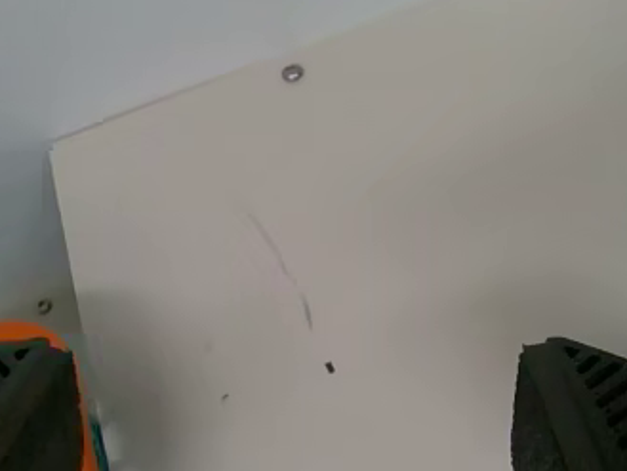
(1) What is the distance between the camera and the surface at (441, 294)? Answer in a sentence.
Solution: Its depth is about 40.1 cm.
(2) Order the surface at (254, 126) and the surface at (324, 327) by distance to the camera: which is closest? Answer in a sentence.
Solution: That's the surface at (324, 327).
(3) How far does the surface at (500, 67) lie from the point of view of this shot? Tell me briefly.
Solution: Maybe 46.9 cm.
(4) Is the surface at (465, 164) in excess of 90 cm from the lens?
Solution: No
(5) Camera-to-surface at (145, 368) range? Answer in a sentence.
Solution: The depth is 41.3 cm.
(6) Give me the range from the camera to the surface at (67, 166). Tell me briefly.
Solution: Approximately 49.5 cm.
(7) What is the distance between the surface at (145, 368) and the surface at (324, 327), measured point to point? Tell me briefly.
Solution: Best guess: 10.2 cm.
(8) How far off is the surface at (67, 166) from the surface at (254, 126)? Tell me briefly.
Solution: ~12.5 cm
